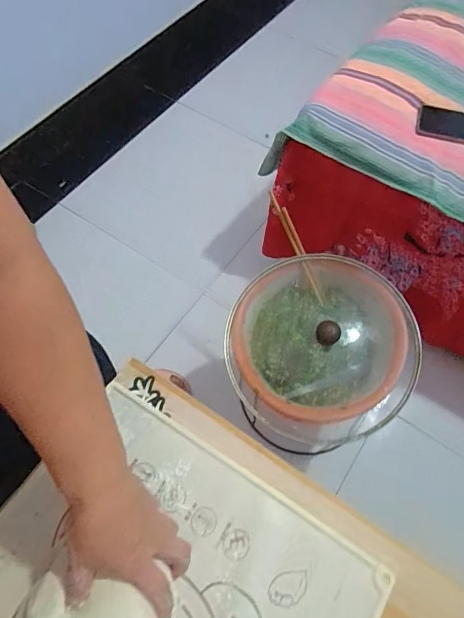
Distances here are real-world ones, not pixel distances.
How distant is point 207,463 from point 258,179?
1.16 m

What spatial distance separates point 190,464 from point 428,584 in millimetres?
292

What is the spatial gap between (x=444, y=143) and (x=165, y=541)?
30.44 inches

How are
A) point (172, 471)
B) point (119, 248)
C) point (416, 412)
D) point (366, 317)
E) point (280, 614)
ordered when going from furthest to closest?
1. point (119, 248)
2. point (416, 412)
3. point (366, 317)
4. point (172, 471)
5. point (280, 614)

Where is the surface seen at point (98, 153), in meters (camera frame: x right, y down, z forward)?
(-0.491, -0.593, 1.560)

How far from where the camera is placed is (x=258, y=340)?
69.8cm

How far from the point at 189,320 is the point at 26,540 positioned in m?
0.79

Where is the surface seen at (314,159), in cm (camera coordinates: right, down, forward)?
(17.5, -31.2, 79.1)

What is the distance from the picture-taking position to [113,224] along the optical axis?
1359mm

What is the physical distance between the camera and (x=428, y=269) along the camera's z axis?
80.3cm

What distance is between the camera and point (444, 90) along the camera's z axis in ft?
2.43

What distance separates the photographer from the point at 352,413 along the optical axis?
0.60m

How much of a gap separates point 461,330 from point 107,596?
0.86 metres

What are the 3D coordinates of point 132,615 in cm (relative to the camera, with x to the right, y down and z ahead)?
(-8.8, 28.0, 37.0)

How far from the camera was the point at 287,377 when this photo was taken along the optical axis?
0.68 meters

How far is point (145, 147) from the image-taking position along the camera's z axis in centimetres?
153.1

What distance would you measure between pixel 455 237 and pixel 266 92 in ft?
4.14

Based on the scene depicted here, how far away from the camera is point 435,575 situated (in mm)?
394

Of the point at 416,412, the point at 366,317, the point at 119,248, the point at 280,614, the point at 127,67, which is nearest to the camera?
the point at 280,614

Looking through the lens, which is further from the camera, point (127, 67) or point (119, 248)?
point (127, 67)

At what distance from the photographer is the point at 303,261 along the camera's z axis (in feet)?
2.30

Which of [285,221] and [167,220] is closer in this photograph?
[285,221]

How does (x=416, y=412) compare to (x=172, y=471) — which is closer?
(x=172, y=471)
